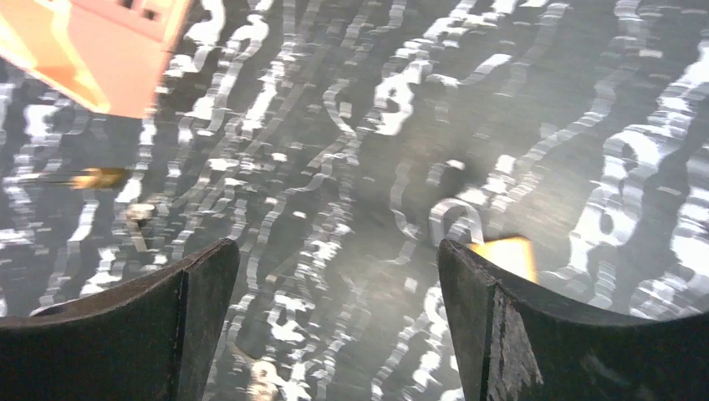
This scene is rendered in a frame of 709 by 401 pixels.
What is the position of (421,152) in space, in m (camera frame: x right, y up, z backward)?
(0.048, 0.037, -0.262)

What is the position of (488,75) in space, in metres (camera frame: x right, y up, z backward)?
(0.091, 0.087, -0.245)

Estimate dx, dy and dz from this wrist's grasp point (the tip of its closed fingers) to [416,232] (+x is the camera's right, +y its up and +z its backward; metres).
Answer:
(0.053, -0.003, -0.119)

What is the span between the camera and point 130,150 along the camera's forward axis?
330 mm

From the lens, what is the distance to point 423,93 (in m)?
0.26

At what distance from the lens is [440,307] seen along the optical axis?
0.27 metres

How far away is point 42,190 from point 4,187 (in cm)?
5.2

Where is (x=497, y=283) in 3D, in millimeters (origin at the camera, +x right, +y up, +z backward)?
(37, -21, -94)

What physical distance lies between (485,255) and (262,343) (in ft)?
0.66

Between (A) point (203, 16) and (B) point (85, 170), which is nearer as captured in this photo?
(A) point (203, 16)

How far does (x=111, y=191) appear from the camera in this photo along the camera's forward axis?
340 millimetres

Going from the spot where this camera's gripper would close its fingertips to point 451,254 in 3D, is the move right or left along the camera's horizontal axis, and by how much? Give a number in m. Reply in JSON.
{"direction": "right", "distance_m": 0.042}

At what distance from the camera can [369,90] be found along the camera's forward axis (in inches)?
10.51

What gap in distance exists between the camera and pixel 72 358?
0.06 meters

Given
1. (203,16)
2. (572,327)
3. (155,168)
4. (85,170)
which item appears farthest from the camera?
(85,170)

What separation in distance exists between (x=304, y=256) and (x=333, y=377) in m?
0.10

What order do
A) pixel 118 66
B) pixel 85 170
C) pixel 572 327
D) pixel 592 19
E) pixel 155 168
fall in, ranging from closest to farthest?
pixel 572 327 → pixel 592 19 → pixel 118 66 → pixel 155 168 → pixel 85 170

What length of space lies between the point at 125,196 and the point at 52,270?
130 mm

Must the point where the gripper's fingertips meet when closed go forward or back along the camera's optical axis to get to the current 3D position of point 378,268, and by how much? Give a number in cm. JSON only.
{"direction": "forward", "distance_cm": 13.0}

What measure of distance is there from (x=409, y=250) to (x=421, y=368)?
0.304ft

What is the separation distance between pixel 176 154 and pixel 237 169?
62 mm

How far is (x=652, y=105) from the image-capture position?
0.22m

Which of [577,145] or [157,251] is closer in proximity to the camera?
[577,145]

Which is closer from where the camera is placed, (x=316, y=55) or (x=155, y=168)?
(x=316, y=55)

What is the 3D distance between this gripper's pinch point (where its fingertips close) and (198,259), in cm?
5.4

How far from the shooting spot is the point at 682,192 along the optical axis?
0.22 metres

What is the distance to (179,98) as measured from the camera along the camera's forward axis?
1.018 ft
